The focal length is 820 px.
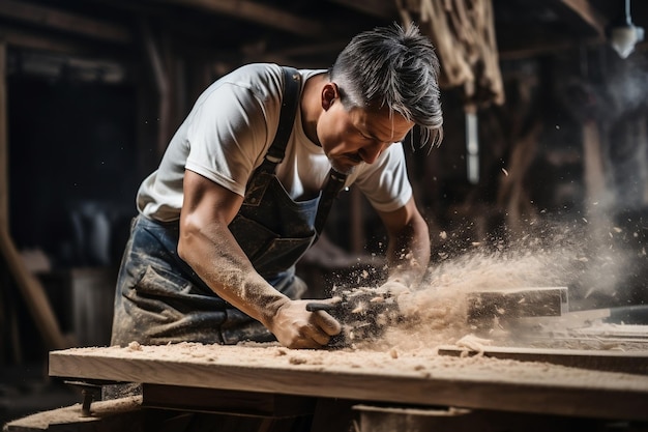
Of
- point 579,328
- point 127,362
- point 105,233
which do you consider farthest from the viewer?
point 105,233

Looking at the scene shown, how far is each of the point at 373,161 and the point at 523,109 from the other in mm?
6389

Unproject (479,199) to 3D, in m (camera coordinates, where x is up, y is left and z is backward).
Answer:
(0.18, -1.68, -8.80)

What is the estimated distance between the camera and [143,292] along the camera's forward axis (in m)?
3.17

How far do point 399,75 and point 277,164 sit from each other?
24.8 inches

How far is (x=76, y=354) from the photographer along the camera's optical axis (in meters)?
2.51

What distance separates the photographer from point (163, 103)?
741 centimetres

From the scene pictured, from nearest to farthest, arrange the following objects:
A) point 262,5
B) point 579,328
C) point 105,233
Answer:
point 579,328 → point 262,5 → point 105,233

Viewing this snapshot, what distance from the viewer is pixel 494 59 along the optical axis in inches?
247

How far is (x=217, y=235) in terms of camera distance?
8.97 feet

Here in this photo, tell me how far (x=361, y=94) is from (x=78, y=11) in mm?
5382

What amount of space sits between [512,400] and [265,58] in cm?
638

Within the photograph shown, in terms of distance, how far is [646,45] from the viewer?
7.64 meters

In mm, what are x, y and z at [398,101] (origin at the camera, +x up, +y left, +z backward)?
(390, -251, -2777)

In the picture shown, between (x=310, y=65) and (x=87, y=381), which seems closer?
(x=87, y=381)

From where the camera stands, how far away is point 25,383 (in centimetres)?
731

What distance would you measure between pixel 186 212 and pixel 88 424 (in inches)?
30.2

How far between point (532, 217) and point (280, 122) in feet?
19.0

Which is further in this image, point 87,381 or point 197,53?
point 197,53

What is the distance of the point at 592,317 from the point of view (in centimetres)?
328

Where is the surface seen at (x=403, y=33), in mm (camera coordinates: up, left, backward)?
(670, -291, -3006)

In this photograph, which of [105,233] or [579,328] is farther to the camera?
[105,233]

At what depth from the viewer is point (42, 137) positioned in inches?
332
